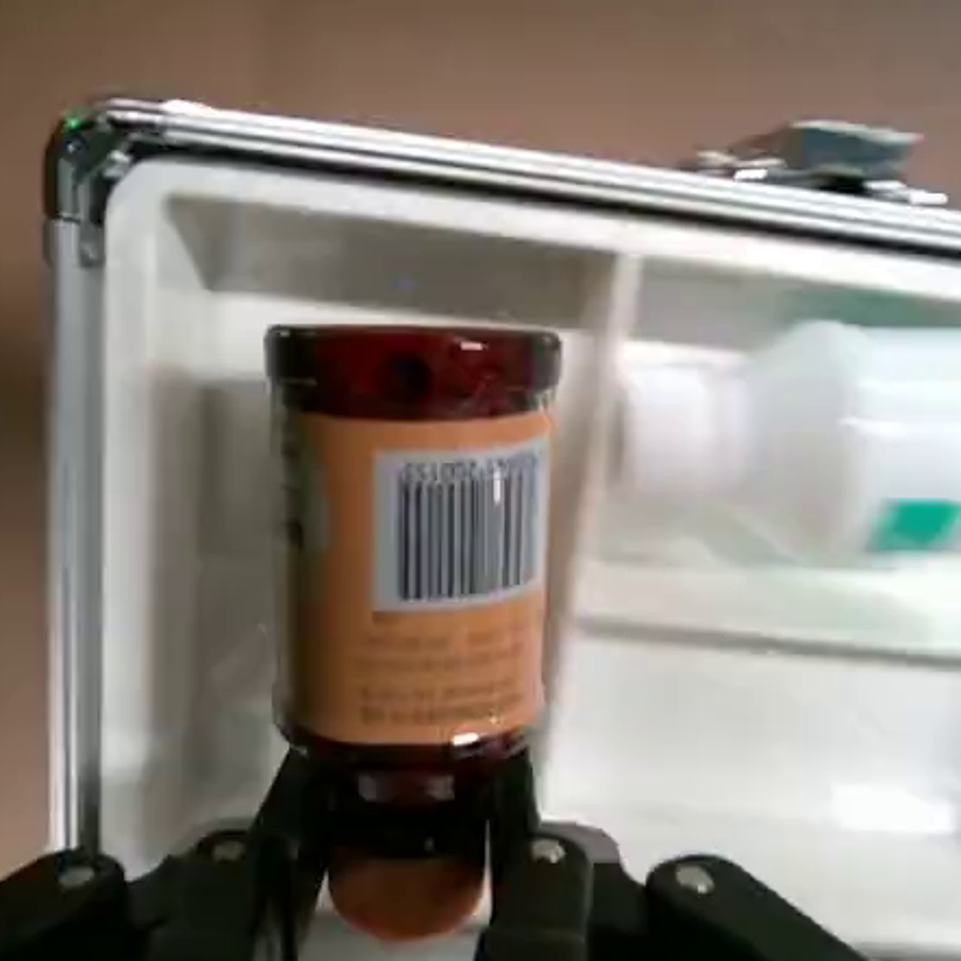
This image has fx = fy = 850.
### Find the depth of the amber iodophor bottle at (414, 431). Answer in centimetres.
11.0 cm

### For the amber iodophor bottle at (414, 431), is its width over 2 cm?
yes

